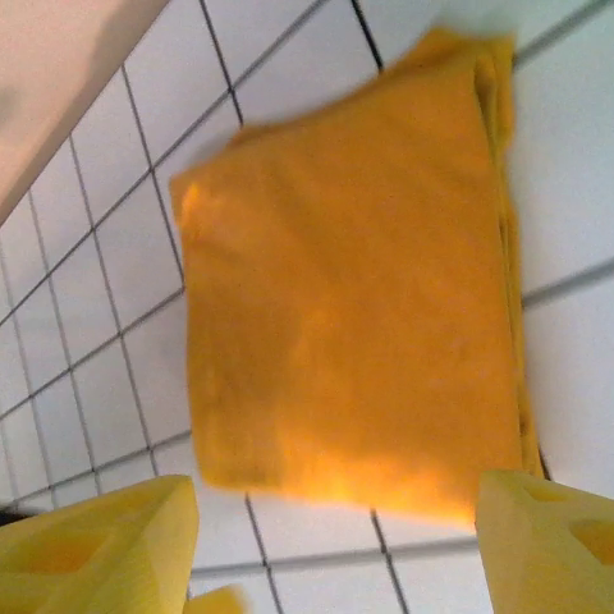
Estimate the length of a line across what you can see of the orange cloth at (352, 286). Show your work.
Physical span ≈ 20.2 cm
Opposite edges: (340, 101), (367, 504)
Apparent span = √((367 − 340)² + (504 − 101)²) = 404 px
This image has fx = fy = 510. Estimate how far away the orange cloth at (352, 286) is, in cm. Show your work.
Distance = focal length × physical span ÷ apparent span = 510 × 20.2 ÷ 404 = 25.5 cm
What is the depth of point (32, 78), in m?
0.419
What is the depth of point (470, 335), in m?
0.205
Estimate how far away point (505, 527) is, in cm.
7.9
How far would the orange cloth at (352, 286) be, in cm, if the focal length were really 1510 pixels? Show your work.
Distance = focal length × physical span ÷ apparent span = 1510 × 20.2 ÷ 404 = 75.5 cm
